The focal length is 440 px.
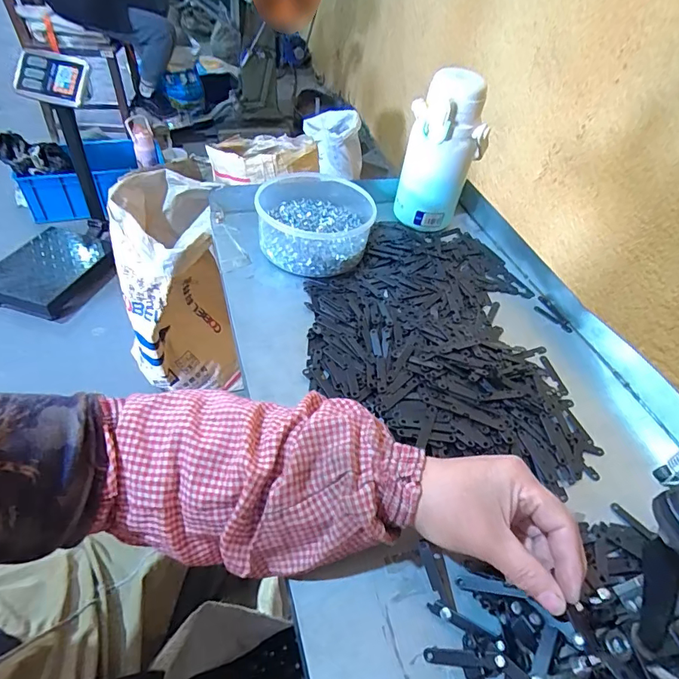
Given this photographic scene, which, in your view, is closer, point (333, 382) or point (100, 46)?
point (333, 382)

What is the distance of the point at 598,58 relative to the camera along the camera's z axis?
50.12 inches

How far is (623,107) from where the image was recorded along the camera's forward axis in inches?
48.08

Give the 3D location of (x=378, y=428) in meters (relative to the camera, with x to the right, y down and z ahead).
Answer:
(0.028, 0.064, 0.316)

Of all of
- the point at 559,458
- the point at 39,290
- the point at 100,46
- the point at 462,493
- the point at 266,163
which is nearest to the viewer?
the point at 462,493

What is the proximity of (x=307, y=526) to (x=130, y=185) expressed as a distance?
1.099 meters

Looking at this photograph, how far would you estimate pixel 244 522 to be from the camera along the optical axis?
289 millimetres

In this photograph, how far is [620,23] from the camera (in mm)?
1207

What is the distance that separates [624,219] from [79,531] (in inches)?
57.46

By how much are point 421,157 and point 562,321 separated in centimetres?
27.9

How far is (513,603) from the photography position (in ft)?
0.980

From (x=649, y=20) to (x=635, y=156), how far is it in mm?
331

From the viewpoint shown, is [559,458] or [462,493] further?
[559,458]

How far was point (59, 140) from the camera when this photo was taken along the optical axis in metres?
2.202

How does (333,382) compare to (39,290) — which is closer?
(333,382)

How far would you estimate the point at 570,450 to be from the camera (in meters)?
0.416

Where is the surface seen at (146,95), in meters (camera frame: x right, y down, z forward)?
(-1.042, -1.316, 2.386)

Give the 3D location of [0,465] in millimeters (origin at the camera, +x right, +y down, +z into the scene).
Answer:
(-185, 69, 241)

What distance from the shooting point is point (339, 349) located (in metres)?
0.461

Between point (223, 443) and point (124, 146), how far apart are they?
2291 mm

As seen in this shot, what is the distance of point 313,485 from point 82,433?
15.3 centimetres

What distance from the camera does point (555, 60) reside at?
4.615 feet

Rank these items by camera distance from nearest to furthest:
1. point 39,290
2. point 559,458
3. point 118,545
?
point 559,458, point 118,545, point 39,290
